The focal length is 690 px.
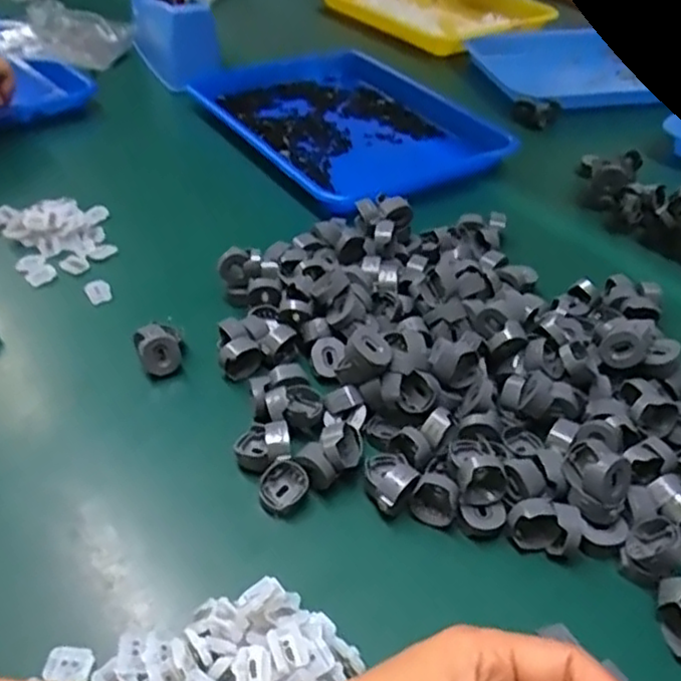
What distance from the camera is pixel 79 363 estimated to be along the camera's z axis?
0.487 meters

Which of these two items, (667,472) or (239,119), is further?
(239,119)

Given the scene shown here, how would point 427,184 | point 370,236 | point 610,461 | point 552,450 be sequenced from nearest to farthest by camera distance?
point 610,461, point 552,450, point 370,236, point 427,184

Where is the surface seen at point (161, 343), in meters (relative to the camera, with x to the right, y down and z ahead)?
(-0.121, 0.002, 0.465)

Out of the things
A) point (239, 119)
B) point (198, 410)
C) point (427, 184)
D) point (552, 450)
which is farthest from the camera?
point (239, 119)

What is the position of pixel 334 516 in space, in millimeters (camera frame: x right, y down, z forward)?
(-3, 102, 401)

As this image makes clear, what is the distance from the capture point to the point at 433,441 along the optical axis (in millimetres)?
414

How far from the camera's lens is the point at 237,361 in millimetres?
473

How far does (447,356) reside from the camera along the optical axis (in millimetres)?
436

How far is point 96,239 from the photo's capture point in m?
0.593

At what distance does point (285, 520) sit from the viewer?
0.397 meters

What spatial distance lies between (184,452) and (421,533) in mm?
157

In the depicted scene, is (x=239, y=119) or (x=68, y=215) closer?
(x=68, y=215)

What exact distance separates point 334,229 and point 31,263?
24.7 cm

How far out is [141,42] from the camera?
3.027ft

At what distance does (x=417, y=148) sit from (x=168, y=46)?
12.84 inches

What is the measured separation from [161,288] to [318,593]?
0.313 meters

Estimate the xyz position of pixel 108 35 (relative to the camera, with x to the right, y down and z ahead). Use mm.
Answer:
(-302, -397, 900)

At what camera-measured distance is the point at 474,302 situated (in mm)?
491

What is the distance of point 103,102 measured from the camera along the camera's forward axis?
82.7 centimetres

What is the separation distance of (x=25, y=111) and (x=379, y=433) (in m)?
0.546

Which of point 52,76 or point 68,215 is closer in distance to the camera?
point 68,215

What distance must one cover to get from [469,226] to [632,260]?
0.156 metres
